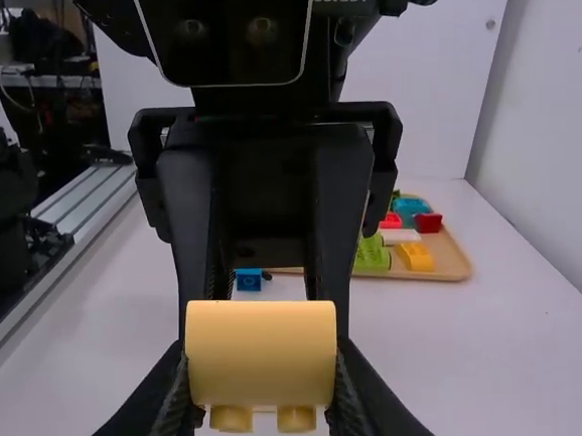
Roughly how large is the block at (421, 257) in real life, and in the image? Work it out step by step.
Real size ≈ 4.1 cm
Edge pixels: (401, 257), (432, 257)
Size in the image = 432 - 401 = 31 px
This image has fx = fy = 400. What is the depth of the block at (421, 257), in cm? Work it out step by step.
Distance from the camera = focal length · real size / size in the image = 400 · 4.1 / 31 = 52.9 cm
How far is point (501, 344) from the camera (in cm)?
42.4
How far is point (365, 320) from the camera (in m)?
0.458
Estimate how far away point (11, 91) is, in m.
1.656
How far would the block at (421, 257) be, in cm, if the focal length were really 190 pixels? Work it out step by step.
Distance from the camera = focal length · real size / size in the image = 190 · 4.1 / 31 = 25.1 cm
